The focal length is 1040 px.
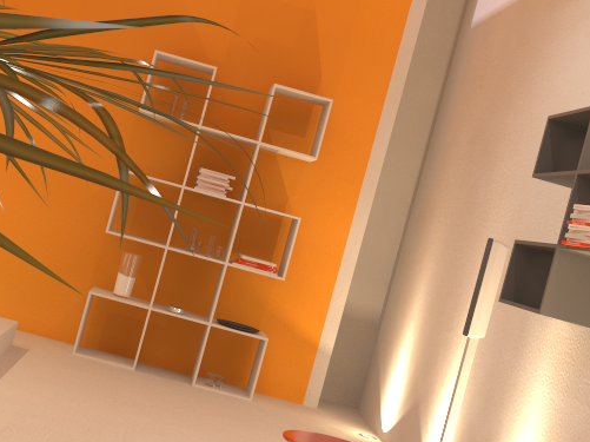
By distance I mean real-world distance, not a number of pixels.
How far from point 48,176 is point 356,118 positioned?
211 centimetres

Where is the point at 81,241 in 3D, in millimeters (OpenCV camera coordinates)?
(-1429, 134, 6939)

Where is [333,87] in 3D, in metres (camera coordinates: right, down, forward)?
(0.26, -0.90, 7.11)

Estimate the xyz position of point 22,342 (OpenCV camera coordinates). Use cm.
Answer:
(-171, 76, 649)

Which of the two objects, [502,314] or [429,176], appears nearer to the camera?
[502,314]

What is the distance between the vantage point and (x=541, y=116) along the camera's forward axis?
17.2 ft

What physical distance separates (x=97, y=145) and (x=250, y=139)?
1.08 meters

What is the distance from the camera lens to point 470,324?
465 cm

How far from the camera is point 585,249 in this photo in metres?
3.60

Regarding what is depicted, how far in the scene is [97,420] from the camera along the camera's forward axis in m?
4.96

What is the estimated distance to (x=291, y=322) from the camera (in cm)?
711

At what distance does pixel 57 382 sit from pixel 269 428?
1236 millimetres

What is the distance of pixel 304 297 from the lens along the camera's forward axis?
23.3 feet

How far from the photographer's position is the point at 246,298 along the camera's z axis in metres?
7.07

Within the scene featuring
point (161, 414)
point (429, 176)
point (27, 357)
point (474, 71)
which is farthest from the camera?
point (429, 176)

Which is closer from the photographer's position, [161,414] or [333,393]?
[161,414]

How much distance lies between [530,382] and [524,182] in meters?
1.17

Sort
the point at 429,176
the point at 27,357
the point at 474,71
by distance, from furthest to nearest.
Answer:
the point at 429,176
the point at 474,71
the point at 27,357

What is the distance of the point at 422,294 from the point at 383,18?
193 centimetres

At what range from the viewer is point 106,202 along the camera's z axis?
6.95 metres

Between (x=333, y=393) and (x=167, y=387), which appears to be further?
(x=333, y=393)

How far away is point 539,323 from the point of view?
14.8 ft

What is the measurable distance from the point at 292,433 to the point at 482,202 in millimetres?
2646
